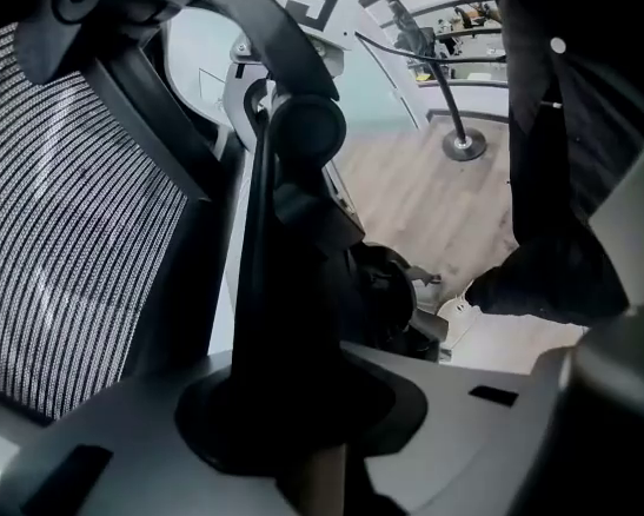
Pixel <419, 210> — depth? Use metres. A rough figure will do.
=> approximately 1.01 metres
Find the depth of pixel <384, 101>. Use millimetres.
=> approximately 1058 millimetres
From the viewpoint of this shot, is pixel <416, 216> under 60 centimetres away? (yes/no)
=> no
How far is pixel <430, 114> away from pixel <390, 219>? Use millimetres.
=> approximately 941 millimetres
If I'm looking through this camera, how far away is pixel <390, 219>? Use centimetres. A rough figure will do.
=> approximately 114 centimetres
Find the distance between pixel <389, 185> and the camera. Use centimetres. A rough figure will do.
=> approximately 121 centimetres
